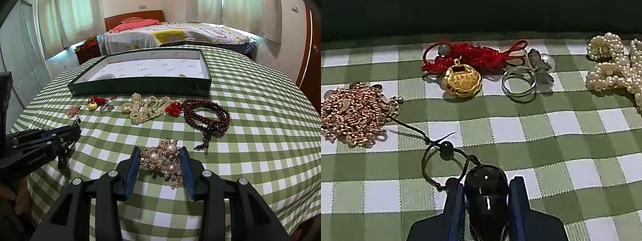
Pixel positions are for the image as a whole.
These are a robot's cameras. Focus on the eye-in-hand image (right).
Query: width of the gold lock @ (461,78) (cm)? Roughly is fine. Answer in a sentence.
Result: The gold lock @ (461,78) measures 2 cm across.
Query: Next: the green tray @ (483,10) or the dark gourd-shaped pendant @ (486,212), which is closer to the camera? Answer in a sentence.
Result: Comparing the green tray @ (483,10) and the dark gourd-shaped pendant @ (486,212), the smaller distance from the camera belongs to the dark gourd-shaped pendant.
Query: what is distance of the gold lock @ (461,78) to the camera
Give it in cm. Roughly is fine. Answer in a sentence.
Result: The scene depth at the gold lock @ (461,78) is 16 cm.
